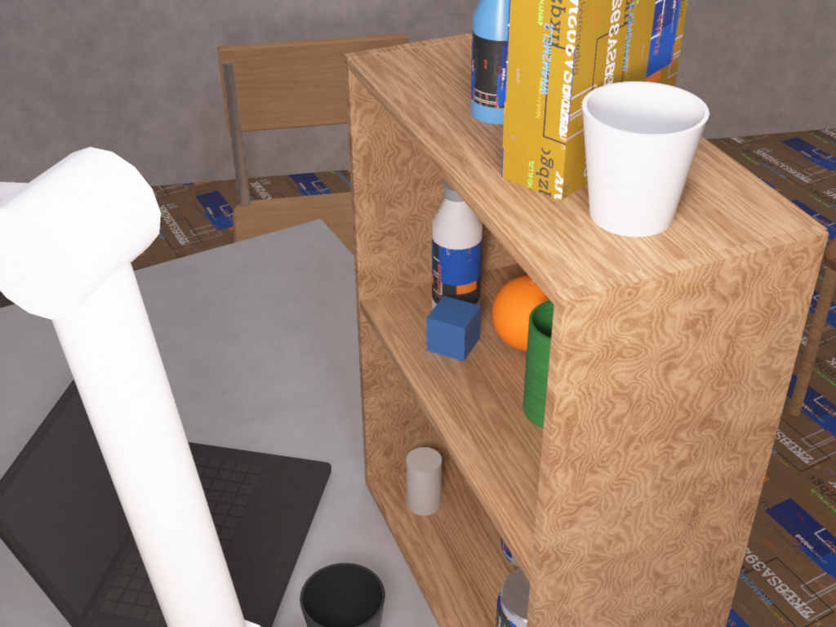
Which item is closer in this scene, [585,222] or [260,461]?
[585,222]

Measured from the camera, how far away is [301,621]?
1224 mm

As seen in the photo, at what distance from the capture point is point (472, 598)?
1.234m

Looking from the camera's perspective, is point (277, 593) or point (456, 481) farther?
point (456, 481)

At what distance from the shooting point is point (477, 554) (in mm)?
1287

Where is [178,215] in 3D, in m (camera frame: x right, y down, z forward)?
(-0.761, -0.310, 3.393)

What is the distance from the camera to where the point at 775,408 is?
2.873 ft

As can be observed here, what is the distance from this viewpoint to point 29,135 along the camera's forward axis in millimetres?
3372

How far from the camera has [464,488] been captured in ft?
4.513

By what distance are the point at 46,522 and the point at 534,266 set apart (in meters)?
0.712

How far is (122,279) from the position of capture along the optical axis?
0.688 m

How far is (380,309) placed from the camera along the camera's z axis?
47.22 inches

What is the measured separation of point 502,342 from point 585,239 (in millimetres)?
386

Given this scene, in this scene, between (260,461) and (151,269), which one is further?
(151,269)

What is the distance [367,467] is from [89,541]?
34.8 cm

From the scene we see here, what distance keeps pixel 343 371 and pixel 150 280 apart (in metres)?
0.412

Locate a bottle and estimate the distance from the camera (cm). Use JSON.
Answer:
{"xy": [455, 251], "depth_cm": 112.6}

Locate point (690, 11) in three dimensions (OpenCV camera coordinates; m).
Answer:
(0.891, -0.987, 3.496)

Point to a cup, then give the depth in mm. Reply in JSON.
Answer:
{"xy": [637, 162], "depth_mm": 731}
